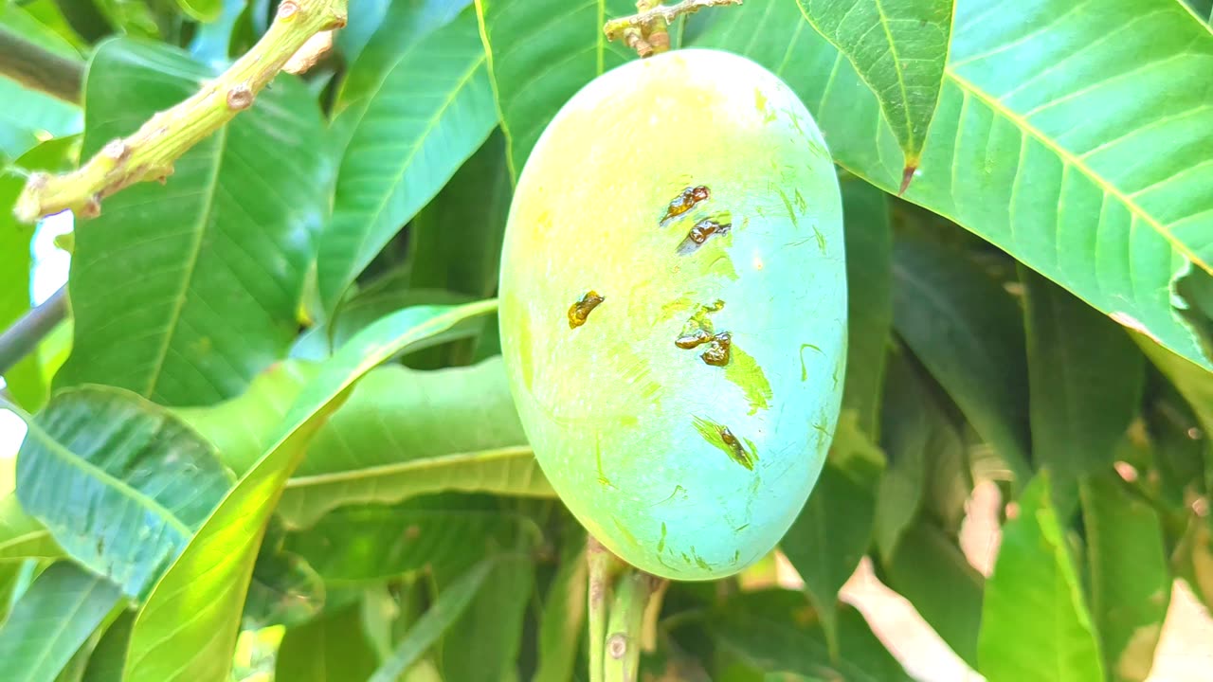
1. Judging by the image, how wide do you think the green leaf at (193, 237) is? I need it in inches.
2.7in
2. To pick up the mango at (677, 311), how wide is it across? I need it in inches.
2.6in
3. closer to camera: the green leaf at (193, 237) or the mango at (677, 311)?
The mango
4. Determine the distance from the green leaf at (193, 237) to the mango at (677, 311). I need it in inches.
7.2in
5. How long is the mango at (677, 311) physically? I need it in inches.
3.9in
